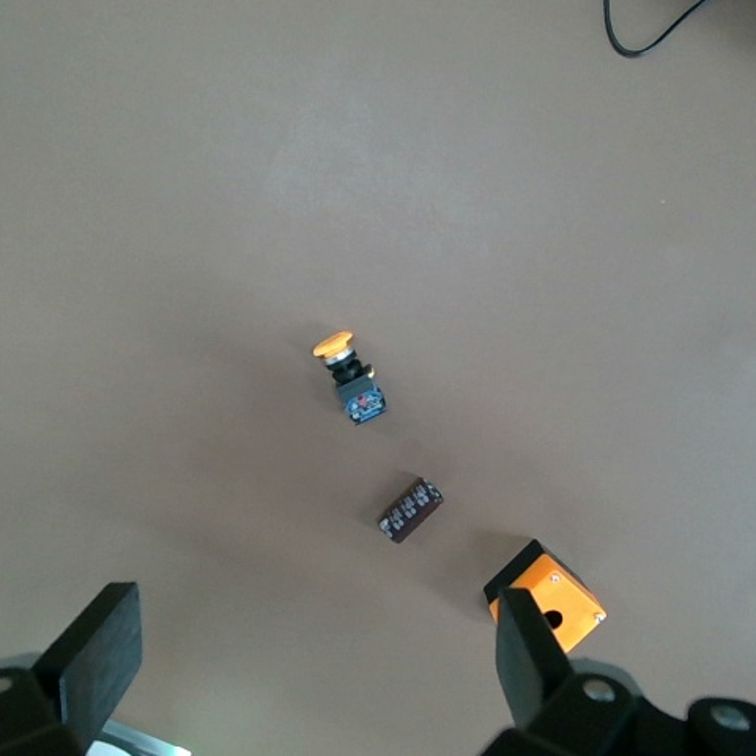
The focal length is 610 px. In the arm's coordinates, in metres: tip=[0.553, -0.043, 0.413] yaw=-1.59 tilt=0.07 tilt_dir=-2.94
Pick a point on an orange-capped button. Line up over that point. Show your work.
Orange-capped button: at (348, 375)
Spot straight below the gripper: (341, 370)
Gap right in the image ≈ 0.007 m
Gap up in the image ≈ -0.006 m
Image right, in the arm's axes = (cos(yaw), sin(yaw)) = (cos(-1.59), sin(-1.59)) = (-0.019, -1.000)
Image up, in the arm's axes = (-sin(yaw), cos(yaw)) = (1.000, -0.019)
Move = gap right × image right + gap up × image up = 0.007 × (-0.019, -1.000) + (-0.006) × (1.000, -0.019) = (-0.006, -0.007) m
New position = tip + move = (0.553, -0.043) + (-0.006, -0.007) = (0.547, -0.050) m
Length of the move = √((-0.006)² + (-0.007)²) = 0.009 m
Lined up already (within 0.02 m)? 0.009 < 0.02, so yes
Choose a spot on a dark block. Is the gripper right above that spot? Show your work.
Dark block: at (410, 509)
Spot straight below the gripper: (341, 370)
Gap right in the image ≈ 0.063 m
Gap up in the image ≈ -0.136 m
Image right, in the arm's axes = (cos(yaw), sin(yaw)) = (cos(-1.59), sin(-1.59)) = (-0.019, -1.000)
Image up, in the arm's axes = (-sin(yaw), cos(yaw)) = (1.000, -0.019)
Move = gap right × image right + gap up × image up = 0.063 × (-0.019, -1.000) + (-0.136) × (1.000, -0.019) = (-0.137, -0.060) m
New position = tip + move = (0.553, -0.043) + (-0.137, -0.060) = (0.416, -0.103) m
Length of the move = √((-0.137)² + (-0.060)²) = 0.150 m
Lined up (within 0.02 m)? 0.150 ≥ 0.02, so no
